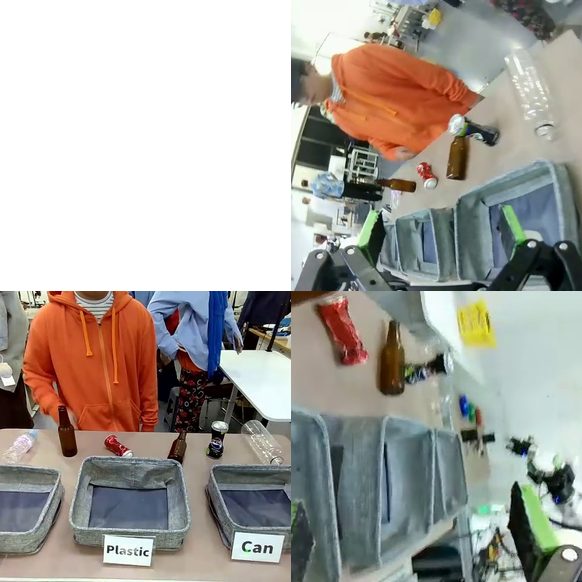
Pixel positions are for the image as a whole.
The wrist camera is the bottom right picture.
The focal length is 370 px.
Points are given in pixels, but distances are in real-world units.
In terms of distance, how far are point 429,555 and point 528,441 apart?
39.90 inches

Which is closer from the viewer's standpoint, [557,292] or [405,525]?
[405,525]

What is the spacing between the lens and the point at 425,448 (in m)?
0.76

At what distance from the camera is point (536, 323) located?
3749 mm

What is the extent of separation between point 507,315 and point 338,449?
3.30 metres

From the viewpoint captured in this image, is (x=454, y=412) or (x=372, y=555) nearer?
(x=372, y=555)

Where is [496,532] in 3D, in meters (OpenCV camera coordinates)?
(0.383, 0.603, 2.275)

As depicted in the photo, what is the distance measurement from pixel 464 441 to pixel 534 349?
191.6cm

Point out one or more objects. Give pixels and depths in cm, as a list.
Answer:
- red can (344, 330): 60.0 cm

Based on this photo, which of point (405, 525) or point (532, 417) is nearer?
point (405, 525)

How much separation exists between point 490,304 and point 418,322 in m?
2.03

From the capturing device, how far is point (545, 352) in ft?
12.27

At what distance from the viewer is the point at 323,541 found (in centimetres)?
42.4

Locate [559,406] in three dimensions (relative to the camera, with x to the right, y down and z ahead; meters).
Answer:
(1.260, -0.290, 3.670)

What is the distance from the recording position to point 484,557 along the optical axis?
7.238 ft

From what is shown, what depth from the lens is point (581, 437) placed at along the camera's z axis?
3577 millimetres

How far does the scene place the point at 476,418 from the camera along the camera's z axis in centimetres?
283.8

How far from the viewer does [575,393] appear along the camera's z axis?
11.885 feet
